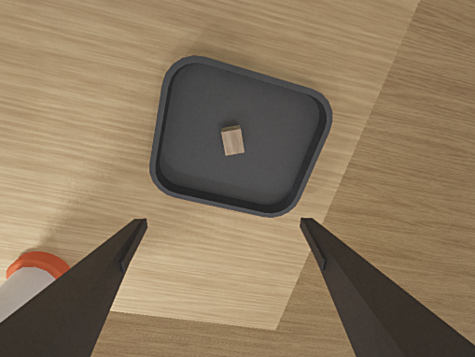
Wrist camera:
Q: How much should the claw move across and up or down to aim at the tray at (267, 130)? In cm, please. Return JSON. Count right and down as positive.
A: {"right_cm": 5.6, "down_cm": -1.4}
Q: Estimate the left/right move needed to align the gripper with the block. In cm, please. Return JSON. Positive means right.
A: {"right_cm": 1.0}
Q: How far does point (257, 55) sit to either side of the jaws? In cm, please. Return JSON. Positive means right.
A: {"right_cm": 3.9}
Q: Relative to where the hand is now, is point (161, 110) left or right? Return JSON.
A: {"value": "left"}
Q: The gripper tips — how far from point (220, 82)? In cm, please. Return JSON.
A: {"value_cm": 18.9}
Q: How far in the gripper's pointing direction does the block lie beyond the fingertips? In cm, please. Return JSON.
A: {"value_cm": 15.5}
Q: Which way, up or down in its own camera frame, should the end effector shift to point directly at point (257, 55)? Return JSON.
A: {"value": "up"}
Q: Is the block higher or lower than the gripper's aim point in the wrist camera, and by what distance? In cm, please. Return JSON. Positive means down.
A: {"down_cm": -0.6}
